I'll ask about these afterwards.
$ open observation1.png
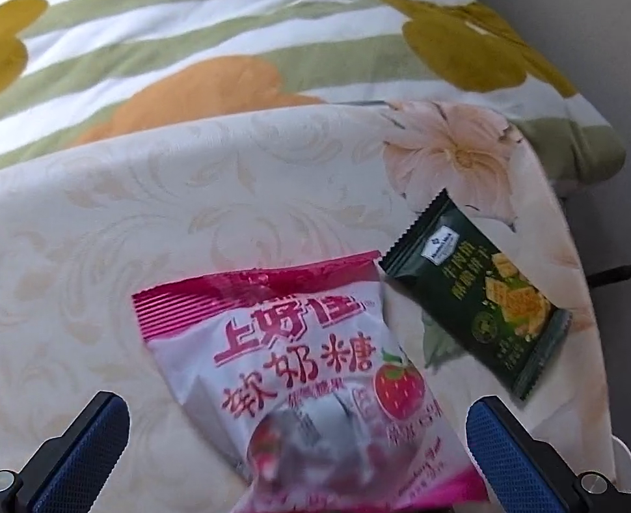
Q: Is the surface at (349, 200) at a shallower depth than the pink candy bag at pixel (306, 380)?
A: No.
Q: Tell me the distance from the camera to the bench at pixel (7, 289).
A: 5.4 in.
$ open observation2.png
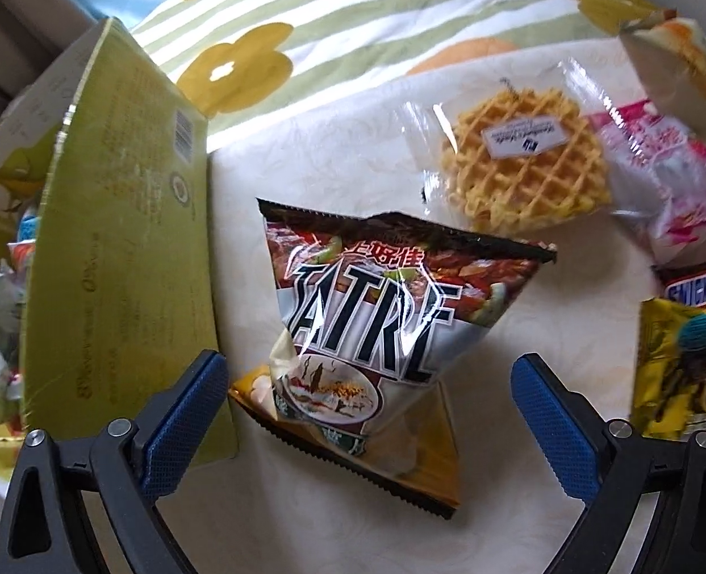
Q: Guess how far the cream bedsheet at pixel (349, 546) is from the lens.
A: 5.9 in.
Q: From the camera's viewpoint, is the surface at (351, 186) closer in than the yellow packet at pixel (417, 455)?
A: No.
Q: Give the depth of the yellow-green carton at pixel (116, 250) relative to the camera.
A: 4.5 in.
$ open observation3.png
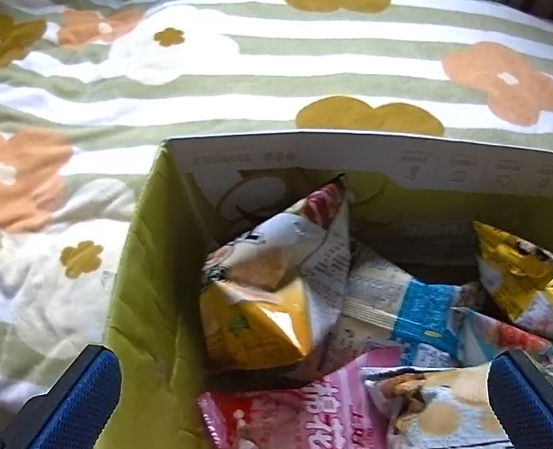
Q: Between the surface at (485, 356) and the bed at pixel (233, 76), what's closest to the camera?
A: The surface at (485, 356).
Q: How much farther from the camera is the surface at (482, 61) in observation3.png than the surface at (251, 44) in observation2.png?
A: 12.9 in.
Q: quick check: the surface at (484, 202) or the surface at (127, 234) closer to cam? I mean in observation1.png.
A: The surface at (127, 234).
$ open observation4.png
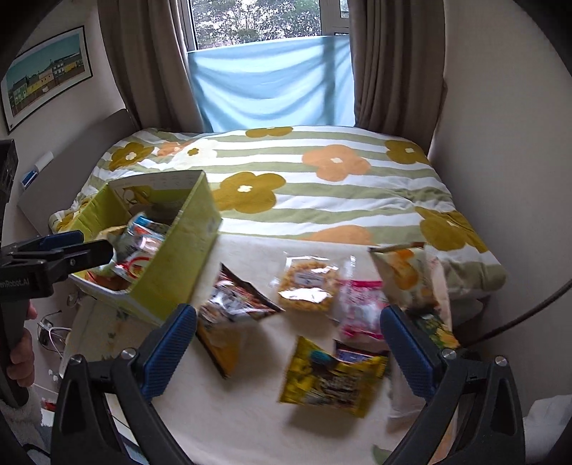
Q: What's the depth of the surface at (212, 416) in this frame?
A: 8.4 in.
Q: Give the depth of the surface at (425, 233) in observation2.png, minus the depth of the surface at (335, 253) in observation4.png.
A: -9.9 in.
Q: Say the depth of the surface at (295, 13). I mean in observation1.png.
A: 16.9 in.
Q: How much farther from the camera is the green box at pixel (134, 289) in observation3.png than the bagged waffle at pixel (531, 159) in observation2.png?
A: 2.8 in.
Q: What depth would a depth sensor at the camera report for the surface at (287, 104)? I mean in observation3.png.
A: 29.5 in.
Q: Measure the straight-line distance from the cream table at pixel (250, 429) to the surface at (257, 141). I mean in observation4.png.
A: 44.1 in.
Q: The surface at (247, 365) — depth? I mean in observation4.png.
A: 10.3 in.
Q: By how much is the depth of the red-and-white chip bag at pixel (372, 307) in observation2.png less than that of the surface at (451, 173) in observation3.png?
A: 6.6 in.
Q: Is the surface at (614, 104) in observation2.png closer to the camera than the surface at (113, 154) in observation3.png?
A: Yes.
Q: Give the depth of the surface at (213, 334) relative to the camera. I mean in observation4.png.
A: 9.4 in.
